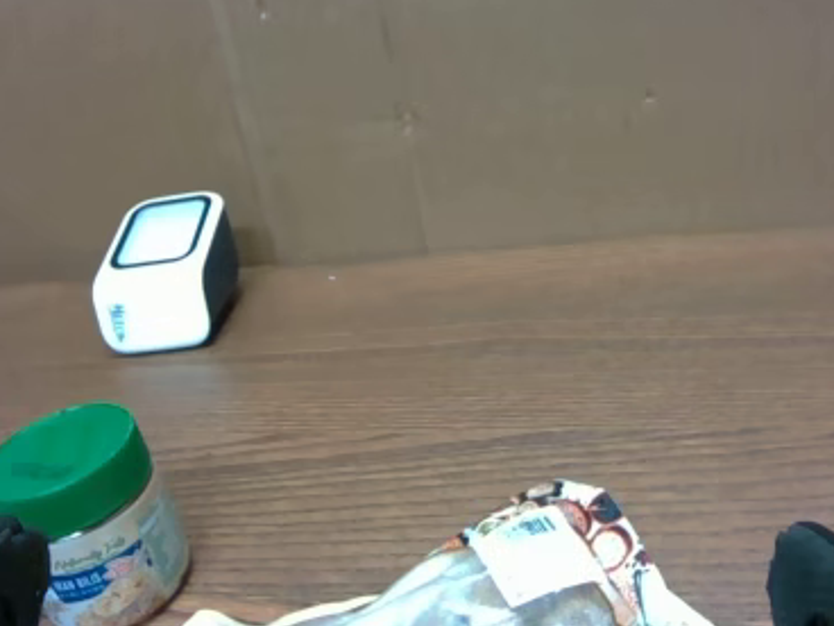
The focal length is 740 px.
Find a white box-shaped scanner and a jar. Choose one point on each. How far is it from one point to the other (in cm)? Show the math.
White box-shaped scanner: pixel (164, 289), depth ≈ 54.9 cm
Jar: pixel (69, 479), depth ≈ 29.6 cm
Gap across the image ≈ 9.1 cm
Depth gap = 54.9 - 29.6 = 25.3 cm
Distance = √(gap across the image² + depth gap²) = √(9.1² + 25.3²) = 26.9 cm
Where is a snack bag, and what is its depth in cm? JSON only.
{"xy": [535, 611], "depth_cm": 26.2}
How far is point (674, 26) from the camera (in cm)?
53.5
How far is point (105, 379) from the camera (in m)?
0.55
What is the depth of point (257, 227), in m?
0.69
